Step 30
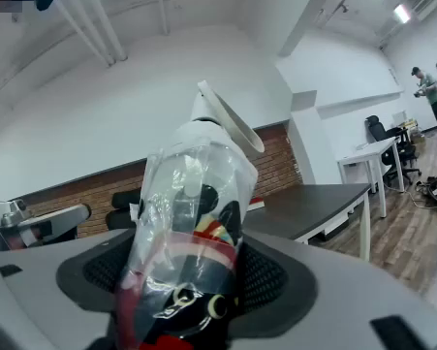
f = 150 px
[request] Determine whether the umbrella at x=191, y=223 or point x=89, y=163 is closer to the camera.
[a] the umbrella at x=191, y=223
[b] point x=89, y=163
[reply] a
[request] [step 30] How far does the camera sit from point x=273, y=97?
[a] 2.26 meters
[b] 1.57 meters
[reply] b
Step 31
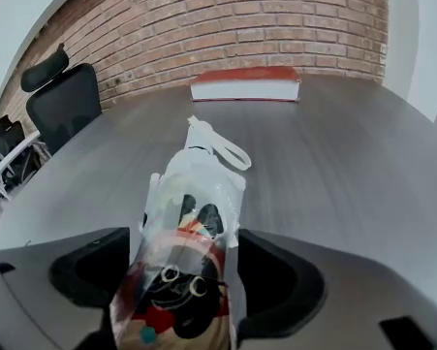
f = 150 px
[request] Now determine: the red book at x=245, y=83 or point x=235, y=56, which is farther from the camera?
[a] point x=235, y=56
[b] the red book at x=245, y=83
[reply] a
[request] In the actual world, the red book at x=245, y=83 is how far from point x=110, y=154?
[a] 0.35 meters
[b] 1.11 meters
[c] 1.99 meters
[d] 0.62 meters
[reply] a
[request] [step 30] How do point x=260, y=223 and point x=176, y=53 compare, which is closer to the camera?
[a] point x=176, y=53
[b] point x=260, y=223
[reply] b
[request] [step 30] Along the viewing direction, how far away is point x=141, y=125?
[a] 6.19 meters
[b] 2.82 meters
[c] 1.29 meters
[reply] c
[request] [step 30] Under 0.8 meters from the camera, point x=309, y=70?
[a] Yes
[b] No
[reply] b
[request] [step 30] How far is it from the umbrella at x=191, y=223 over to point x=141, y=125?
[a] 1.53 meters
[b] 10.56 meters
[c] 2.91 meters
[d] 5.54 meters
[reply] a
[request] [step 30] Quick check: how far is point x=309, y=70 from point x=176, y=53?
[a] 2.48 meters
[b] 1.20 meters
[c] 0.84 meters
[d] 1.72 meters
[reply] d
